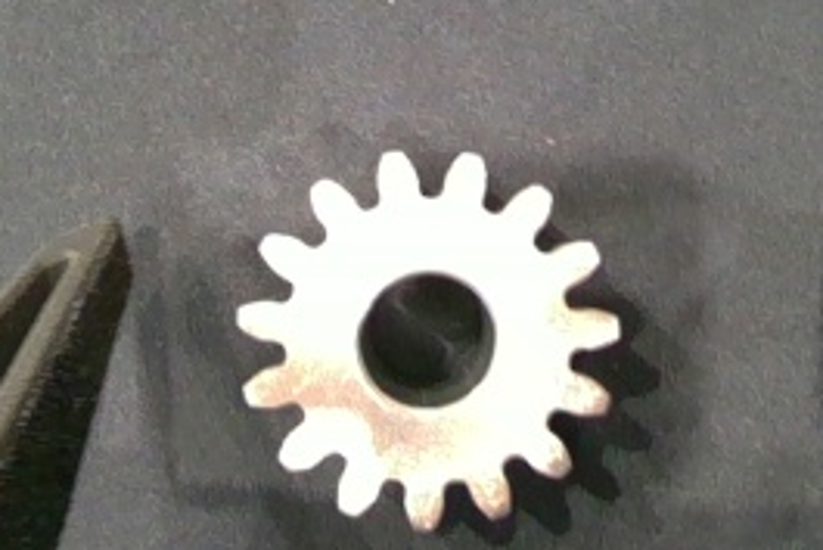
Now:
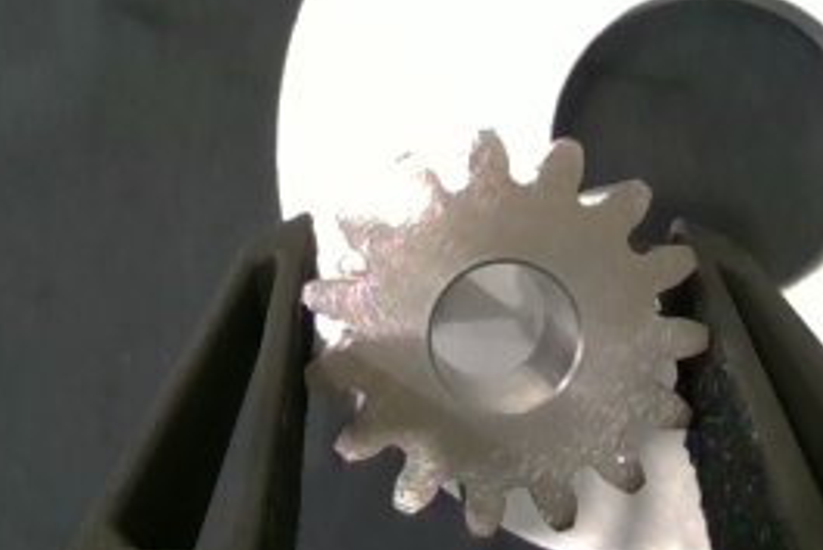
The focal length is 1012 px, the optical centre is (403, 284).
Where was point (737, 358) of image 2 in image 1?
on the gripper
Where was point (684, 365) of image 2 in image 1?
on the gripper
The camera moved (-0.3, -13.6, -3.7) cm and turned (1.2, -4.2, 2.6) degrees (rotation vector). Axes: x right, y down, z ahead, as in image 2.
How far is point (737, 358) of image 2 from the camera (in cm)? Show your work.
Same point in image 1: it moves with the camera, so can't triangulate
Depth by eye ≈ 9.6 cm
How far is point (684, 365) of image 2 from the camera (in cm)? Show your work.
Same point in image 1: it moves with the camera, so can't triangulate
Depth by eye ≈ 11.7 cm
